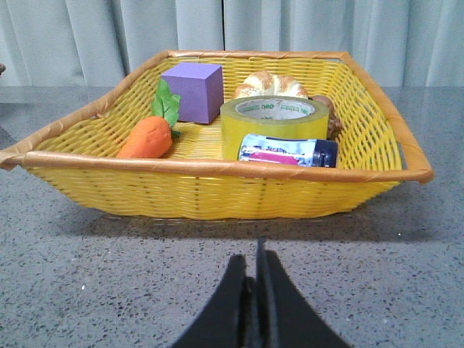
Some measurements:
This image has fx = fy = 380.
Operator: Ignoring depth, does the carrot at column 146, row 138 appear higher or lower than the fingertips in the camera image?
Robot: The carrot at column 146, row 138 is higher in the camera image.
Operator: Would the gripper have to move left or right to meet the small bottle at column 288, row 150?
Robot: Right, no doubt.
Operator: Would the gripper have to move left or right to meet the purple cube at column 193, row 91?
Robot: Left, no doubt.
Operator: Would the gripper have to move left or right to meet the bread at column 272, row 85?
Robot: Right, no doubt.
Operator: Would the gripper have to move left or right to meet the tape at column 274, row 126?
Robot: Right, no doubt.
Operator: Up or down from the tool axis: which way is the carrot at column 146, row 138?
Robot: In gripper coordinates, pointing straight at the carrot at column 146, row 138 requires the gripper to move down.
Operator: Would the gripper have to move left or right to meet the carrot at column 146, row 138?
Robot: Left, no doubt.
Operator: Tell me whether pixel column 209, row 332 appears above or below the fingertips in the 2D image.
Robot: Pixel column 209, row 332 appears below the fingertips in the 2D image.
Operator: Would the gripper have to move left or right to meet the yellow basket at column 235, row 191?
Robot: Left, no doubt.
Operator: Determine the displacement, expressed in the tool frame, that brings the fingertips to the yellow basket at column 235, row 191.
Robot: Go 1.2 cm to the left, 3.1 cm down and 14.7 cm forward.
